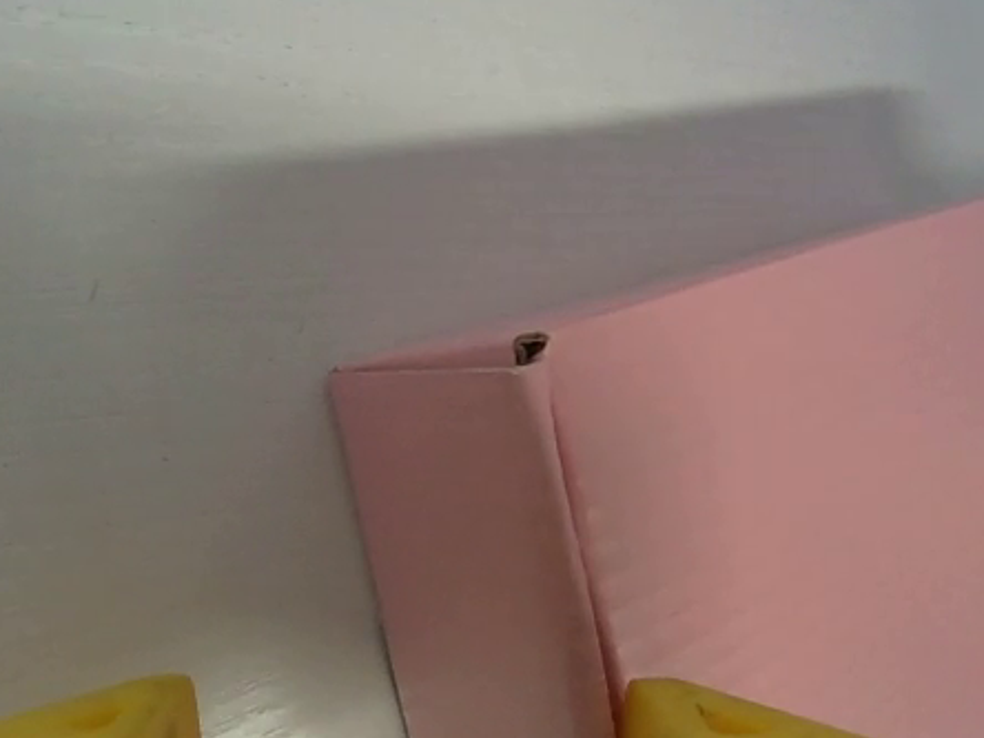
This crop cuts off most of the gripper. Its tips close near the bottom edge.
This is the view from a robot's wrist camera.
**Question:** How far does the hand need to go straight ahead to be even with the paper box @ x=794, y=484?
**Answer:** About 21 millimetres.

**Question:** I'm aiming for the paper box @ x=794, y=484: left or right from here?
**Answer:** Right.

